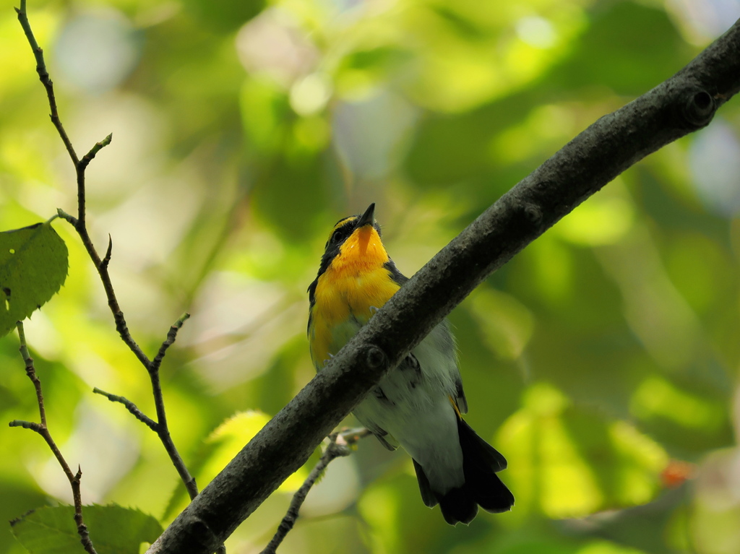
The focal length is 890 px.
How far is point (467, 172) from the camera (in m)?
0.477
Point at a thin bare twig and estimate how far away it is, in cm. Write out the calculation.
Location: (53, 445)
Edge pixels: (17, 323), (92, 552)
Size in the image = √((92 - 17)² + (552 - 323)²) = 241 px
Real size ≈ 8.4 cm
Depth = focal length × real size / size in the image = 890 × 8.4 / 241 = 31.0 cm
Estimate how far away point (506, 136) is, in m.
0.481
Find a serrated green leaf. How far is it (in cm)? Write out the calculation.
Location: (99, 526)
Edge pixels: (11, 531), (161, 528)
Size in the image = √((161 - 11)² + (531 - 528)²) = 150 px
Real size ≈ 5.5 cm
Depth = focal length × real size / size in the image = 890 × 5.5 / 150 = 32.6 cm
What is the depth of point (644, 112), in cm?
28.9
